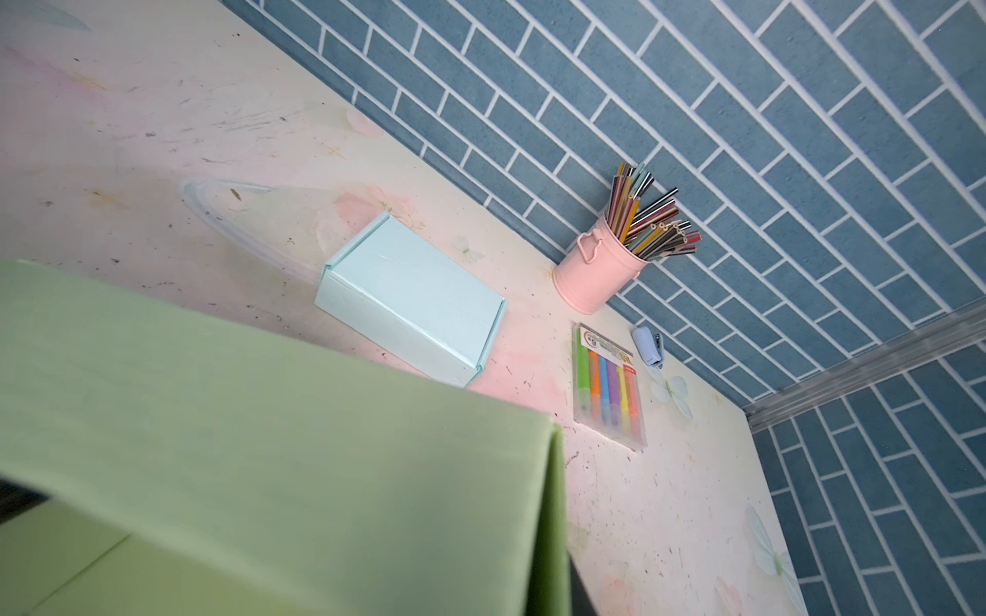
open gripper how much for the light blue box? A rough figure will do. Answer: About 11 cm
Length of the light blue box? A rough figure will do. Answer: About 16 cm
